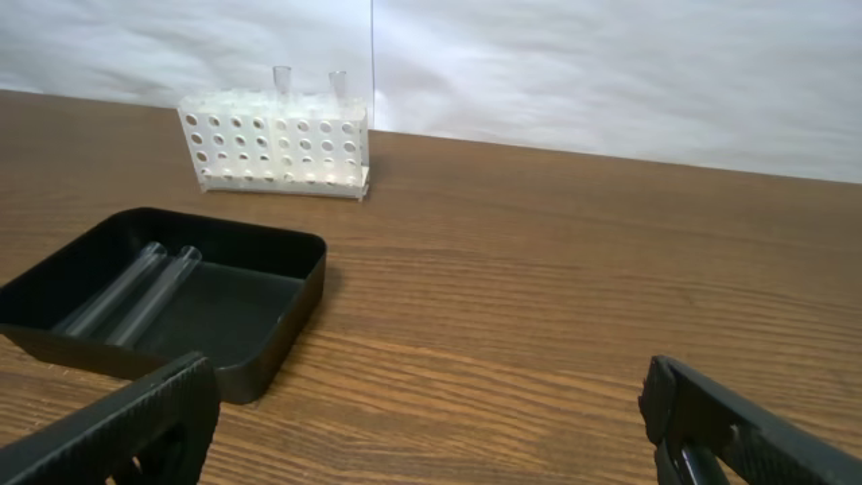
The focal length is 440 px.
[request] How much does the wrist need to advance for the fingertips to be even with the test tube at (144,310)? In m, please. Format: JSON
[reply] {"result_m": 0.160}
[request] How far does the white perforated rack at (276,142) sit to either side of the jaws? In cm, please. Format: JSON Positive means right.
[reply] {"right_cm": -17.9}
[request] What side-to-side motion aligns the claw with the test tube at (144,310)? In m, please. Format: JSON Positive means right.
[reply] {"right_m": -0.222}
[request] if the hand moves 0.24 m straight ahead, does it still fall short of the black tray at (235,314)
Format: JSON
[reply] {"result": false}
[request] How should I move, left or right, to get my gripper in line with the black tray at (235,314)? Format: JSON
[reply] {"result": "left"}
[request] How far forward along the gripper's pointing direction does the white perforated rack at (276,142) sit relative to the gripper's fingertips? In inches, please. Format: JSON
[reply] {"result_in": 13.8}
